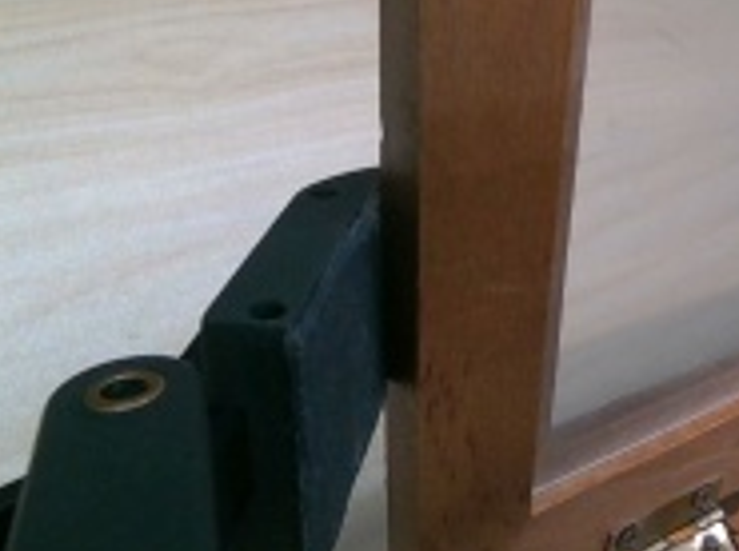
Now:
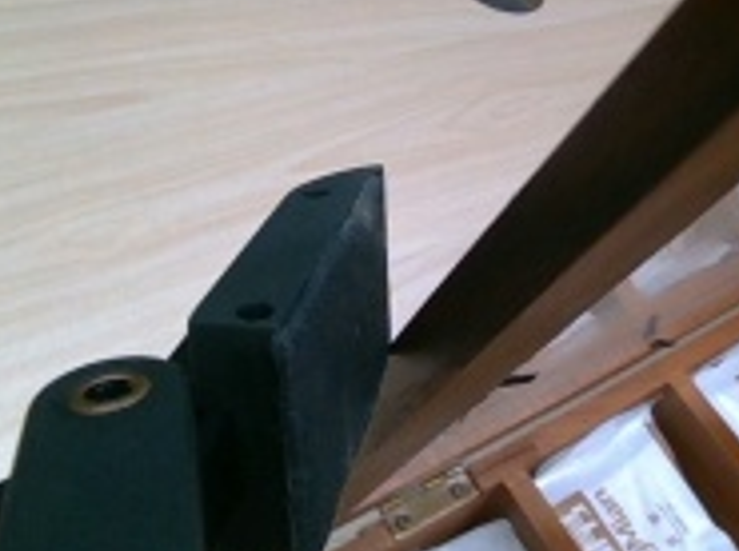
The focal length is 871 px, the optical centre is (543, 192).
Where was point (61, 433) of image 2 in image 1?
on the gripper
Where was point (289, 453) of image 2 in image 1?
on the gripper
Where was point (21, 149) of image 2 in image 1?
out of view
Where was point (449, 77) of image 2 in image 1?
out of view
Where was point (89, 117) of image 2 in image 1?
out of view
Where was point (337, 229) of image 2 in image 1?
on the gripper
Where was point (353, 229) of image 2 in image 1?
on the gripper
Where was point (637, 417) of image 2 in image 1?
out of view
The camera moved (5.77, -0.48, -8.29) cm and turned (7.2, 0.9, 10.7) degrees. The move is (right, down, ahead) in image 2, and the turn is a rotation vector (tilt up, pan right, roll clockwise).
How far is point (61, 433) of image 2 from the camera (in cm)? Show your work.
Match in image 1: it moves with the camera, so can't triangulate
Depth by eye ≈ 6.0 cm
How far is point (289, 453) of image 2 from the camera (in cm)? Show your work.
Match in image 1: it moves with the camera, so can't triangulate
Depth by eye ≈ 6.9 cm
